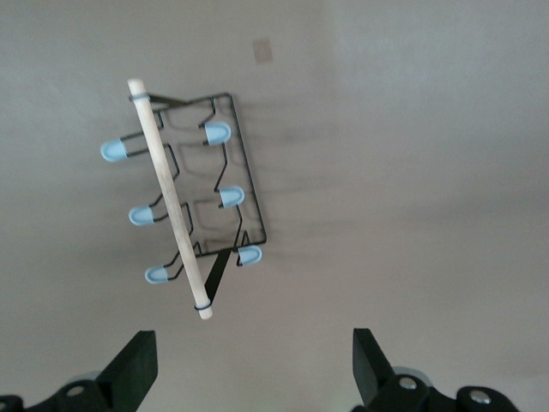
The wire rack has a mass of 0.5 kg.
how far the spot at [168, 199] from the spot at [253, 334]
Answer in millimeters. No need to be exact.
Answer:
346 millimetres.
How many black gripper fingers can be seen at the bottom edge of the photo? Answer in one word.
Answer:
Two
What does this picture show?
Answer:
A black wire rack with light blue tips and a white rod across it lies on a plain grey surface, with parts of a black gripper at the bottom edge.
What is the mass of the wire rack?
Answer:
The wire rack has a mass of 0.5 kg.
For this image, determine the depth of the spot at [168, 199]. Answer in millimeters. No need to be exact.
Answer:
312 millimetres.
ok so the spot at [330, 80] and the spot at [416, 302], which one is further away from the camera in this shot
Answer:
The spot at [416, 302].
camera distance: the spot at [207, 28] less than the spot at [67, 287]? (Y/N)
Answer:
Y.
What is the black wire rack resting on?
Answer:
A plain grey surface
